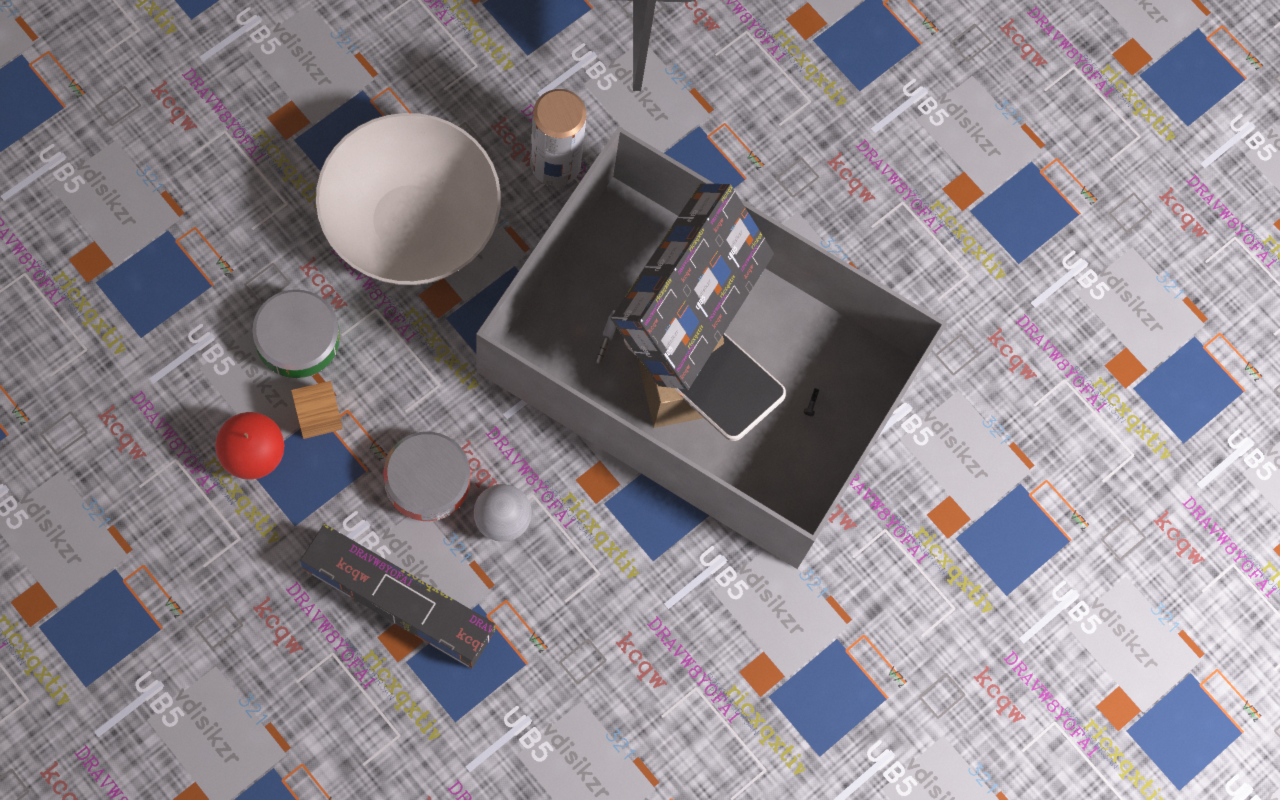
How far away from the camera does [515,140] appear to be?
237.4 centimetres

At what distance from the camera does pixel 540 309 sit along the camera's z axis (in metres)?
2.32

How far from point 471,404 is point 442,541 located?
0.14 meters

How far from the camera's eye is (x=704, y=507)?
7.403ft

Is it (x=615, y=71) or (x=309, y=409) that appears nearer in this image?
(x=309, y=409)

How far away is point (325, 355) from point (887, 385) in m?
0.57

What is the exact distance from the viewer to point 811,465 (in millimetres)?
2290

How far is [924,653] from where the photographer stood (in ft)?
7.36

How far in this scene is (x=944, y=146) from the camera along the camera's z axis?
2406mm

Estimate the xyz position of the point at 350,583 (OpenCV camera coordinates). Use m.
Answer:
(-0.279, 0.177, 2.184)

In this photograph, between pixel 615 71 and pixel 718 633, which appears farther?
pixel 615 71

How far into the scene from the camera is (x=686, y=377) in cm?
216.4

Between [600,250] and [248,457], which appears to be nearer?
[248,457]

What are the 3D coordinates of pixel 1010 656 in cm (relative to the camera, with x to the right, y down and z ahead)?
(36.8, 25.4, 225.0)

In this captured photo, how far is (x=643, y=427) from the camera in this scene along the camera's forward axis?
2.29 meters

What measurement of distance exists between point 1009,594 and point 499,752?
0.53 m

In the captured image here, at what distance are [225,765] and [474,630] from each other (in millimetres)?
269
